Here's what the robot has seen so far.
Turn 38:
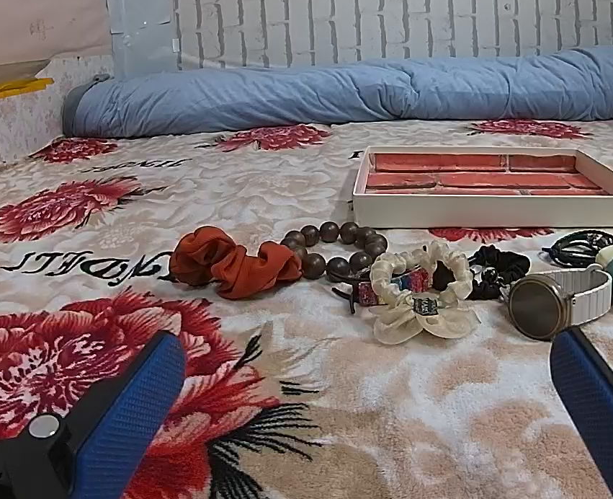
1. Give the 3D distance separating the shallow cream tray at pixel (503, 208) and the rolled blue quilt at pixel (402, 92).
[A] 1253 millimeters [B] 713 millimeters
B
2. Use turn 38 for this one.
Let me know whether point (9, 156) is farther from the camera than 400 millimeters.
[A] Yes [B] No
A
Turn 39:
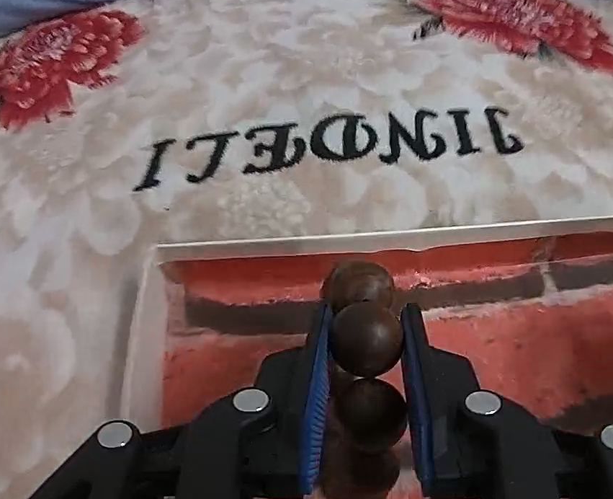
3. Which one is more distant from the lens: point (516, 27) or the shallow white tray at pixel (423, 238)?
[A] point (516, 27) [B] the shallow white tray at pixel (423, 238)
A
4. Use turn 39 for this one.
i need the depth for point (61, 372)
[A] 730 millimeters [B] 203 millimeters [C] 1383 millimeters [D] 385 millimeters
B
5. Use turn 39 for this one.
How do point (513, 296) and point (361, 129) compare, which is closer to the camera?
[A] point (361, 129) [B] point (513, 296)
B
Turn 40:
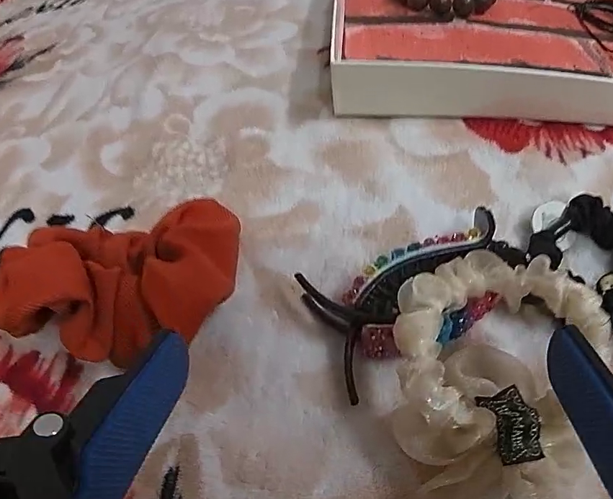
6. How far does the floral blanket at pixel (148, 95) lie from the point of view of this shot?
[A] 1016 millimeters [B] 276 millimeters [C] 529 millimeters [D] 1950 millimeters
B
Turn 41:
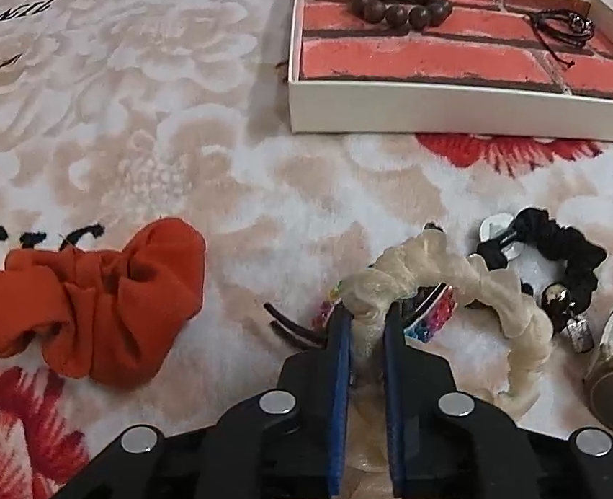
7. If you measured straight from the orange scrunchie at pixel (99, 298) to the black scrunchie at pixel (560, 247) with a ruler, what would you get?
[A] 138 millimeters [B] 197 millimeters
B
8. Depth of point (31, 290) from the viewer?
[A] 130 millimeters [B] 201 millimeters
A
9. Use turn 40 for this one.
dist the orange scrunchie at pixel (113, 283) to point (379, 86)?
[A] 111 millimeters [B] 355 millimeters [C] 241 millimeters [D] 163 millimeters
D
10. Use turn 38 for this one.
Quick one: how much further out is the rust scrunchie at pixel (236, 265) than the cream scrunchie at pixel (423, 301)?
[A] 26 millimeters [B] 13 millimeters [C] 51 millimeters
C
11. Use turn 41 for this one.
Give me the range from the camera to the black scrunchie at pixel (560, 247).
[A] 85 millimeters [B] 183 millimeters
B
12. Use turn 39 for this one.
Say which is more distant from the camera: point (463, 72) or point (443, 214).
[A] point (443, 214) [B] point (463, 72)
B
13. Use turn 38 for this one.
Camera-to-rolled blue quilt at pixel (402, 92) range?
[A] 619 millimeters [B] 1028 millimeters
B
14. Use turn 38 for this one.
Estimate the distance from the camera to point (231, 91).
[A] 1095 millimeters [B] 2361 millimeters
A
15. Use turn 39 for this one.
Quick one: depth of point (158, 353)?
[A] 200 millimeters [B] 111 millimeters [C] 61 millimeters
A
